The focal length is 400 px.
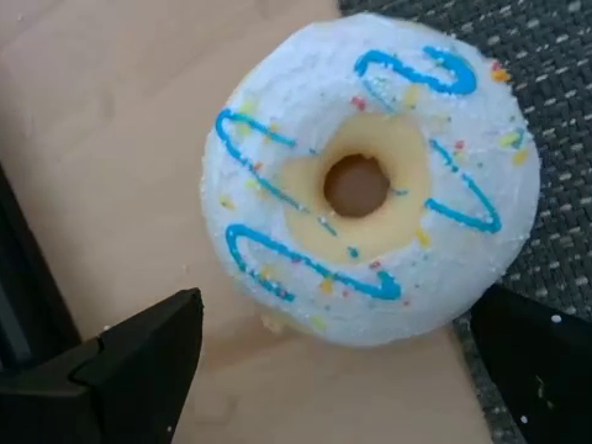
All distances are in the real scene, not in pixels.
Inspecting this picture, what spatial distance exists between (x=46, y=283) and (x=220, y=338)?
2.65 inches

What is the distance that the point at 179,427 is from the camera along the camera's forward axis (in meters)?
0.142

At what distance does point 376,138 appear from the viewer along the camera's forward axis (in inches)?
3.89

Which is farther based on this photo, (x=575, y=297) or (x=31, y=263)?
(x=31, y=263)

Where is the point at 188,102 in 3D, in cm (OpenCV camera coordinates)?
(-3.6, -3.9, 13.3)

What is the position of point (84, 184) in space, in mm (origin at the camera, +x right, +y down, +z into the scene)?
(-76, -13, 143)

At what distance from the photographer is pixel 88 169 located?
14.2 centimetres

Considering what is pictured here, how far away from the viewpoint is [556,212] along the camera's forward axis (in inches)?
4.42

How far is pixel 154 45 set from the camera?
134mm

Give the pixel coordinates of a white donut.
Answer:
[369, 197]

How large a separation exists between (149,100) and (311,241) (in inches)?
3.12

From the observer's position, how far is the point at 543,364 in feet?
0.255

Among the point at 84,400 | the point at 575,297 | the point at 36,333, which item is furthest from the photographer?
the point at 36,333

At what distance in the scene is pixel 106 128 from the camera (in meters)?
0.140

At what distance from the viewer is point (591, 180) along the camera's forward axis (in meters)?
0.110

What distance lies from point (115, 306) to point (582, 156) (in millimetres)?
157

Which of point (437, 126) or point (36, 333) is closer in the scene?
point (437, 126)

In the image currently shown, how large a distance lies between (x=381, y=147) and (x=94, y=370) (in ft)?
0.253
